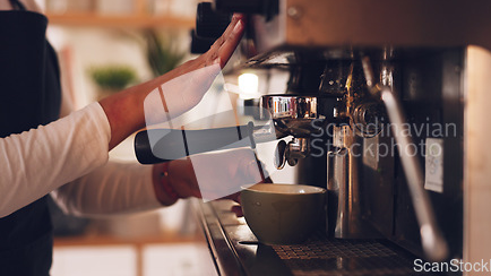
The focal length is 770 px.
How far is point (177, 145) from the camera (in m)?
0.924
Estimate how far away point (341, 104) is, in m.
0.879
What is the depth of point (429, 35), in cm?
76.4
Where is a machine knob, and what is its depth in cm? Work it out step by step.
Position in the image: (210, 20)
Opposite edges: (198, 3), (221, 35)
Span in the image = √((221 - 198)² + (35 - 3)²) = 39 px
Physical span ≈ 4.8 cm
Depth = focal length · physical span / span in the image = 770 · 4.8 / 39 = 94.8 cm
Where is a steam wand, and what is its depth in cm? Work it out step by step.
Position in the image: (410, 169)
Opposite edges: (367, 58), (441, 259)
Span in the image = √((441 - 367)² + (259 - 58)²) = 214 px
Physical span ≈ 19.6 cm
Depth = focal length · physical span / span in the image = 770 · 19.6 / 214 = 70.5 cm
